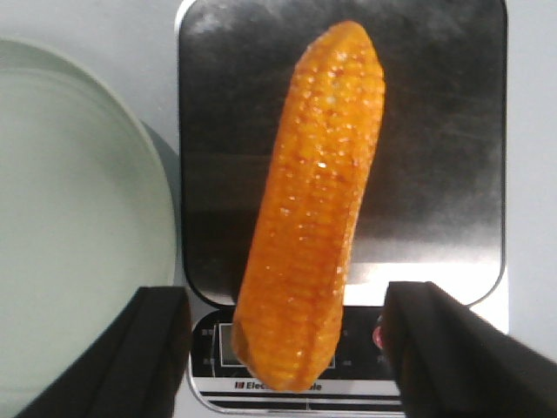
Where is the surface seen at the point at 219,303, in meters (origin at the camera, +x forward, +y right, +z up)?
(0.190, -0.025, -0.046)

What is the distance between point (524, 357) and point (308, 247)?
7.6 cm

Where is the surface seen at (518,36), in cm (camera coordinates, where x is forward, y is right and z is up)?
(20.8, 11.7, 7.8)

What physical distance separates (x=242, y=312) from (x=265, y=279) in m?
0.016

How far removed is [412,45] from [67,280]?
20.5 cm

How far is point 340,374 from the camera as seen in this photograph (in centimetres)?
20.0

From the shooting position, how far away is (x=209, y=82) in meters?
0.185

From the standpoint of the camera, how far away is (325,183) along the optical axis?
0.473ft

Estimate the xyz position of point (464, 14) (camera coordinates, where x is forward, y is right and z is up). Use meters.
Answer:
(0.174, 0.076, 0.074)

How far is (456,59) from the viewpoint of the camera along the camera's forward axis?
175 millimetres

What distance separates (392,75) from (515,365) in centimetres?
13.0

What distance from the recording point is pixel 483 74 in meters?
0.174

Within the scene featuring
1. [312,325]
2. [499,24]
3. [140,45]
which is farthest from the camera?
[140,45]

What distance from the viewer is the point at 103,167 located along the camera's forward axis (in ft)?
0.737

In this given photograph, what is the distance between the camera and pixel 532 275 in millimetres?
212

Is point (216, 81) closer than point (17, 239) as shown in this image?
Yes

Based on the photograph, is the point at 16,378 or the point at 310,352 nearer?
the point at 310,352

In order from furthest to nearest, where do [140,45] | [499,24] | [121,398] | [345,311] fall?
1. [140,45]
2. [345,311]
3. [499,24]
4. [121,398]

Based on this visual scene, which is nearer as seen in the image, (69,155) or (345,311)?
(345,311)

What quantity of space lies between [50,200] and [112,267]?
49 mm

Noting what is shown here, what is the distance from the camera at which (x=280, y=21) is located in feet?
0.596

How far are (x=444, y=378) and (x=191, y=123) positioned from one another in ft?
0.467

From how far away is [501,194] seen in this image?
0.176m
